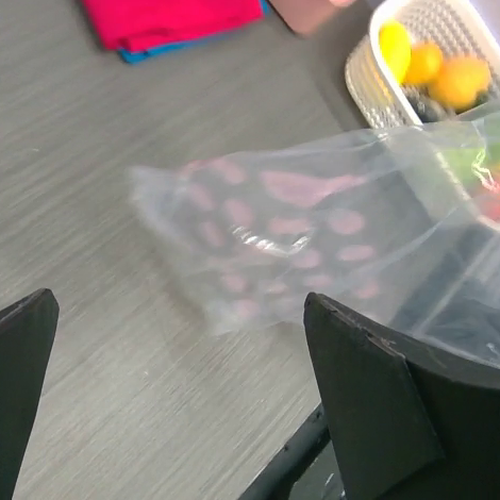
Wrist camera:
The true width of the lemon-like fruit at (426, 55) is 4.3cm.
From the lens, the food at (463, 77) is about 59.8cm away.
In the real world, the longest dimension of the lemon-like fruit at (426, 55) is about 6.1cm.
